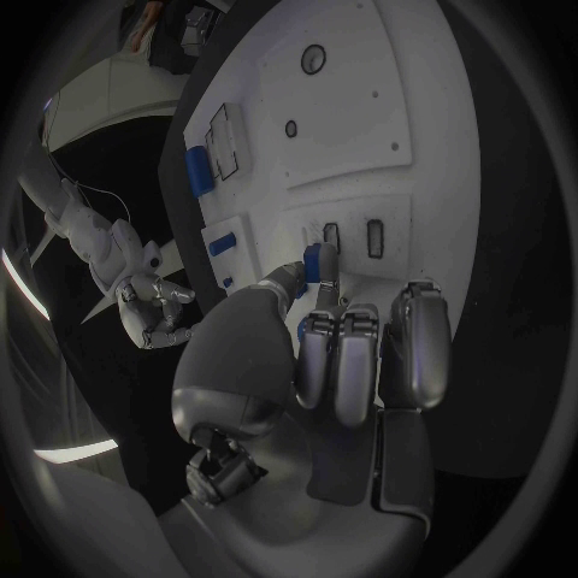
- Say whether the surface at 426,218 is located less than 6 cm from the camera that shot this. Answer yes or no.
- No
- What is the depth value of the surface at 218,148? Answer in centimetres.
- 16.3 cm
- Which object lies further away from the lens, the surface at 212,296 or the surface at 266,234?
- The surface at 212,296
- Ranking the surface at 206,298 and the surface at 258,157 by distance from the camera, which comes out farther?
- The surface at 206,298
- In this picture, how far from the camera is the surface at 354,164? Answer in centimetres.
- 9.6 cm
- Calculate the distance from the surface at 206,298 to the surface at 212,296. Answer in centimetres.
- 6.0 cm
